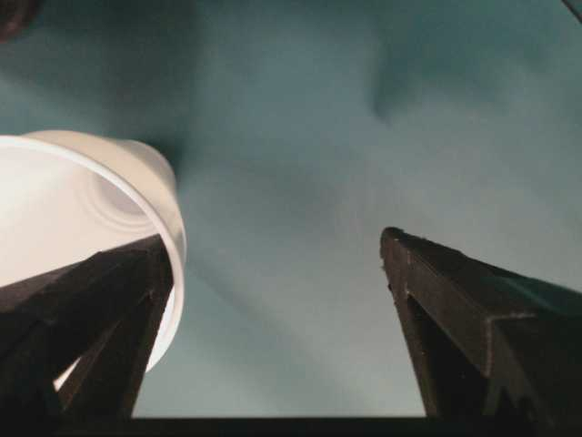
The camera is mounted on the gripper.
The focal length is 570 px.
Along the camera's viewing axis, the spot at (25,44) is 7.9 inches out.
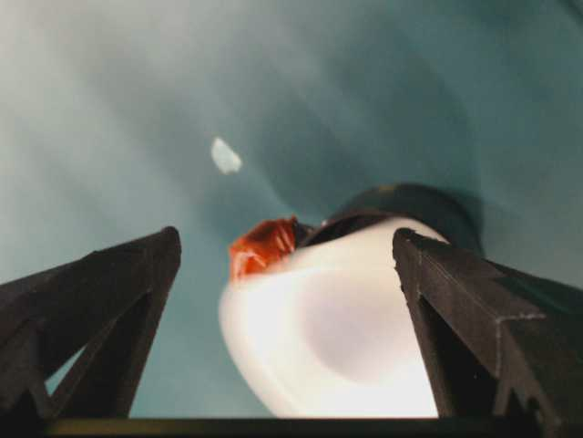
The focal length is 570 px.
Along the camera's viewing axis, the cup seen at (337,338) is 9.1 inches out.
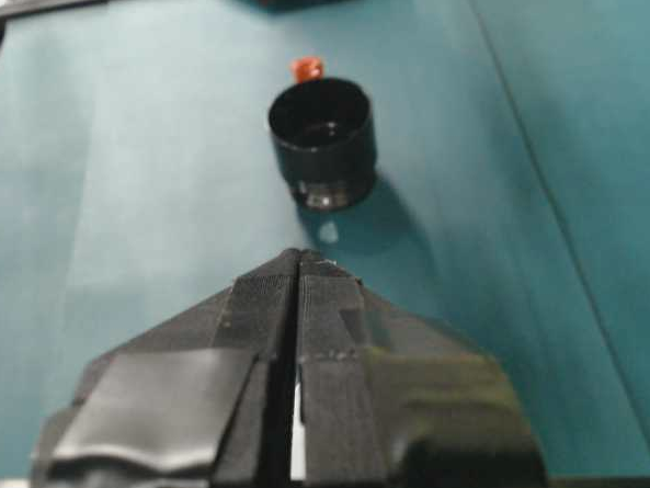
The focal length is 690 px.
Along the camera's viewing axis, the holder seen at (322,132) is 20.4 inches out.
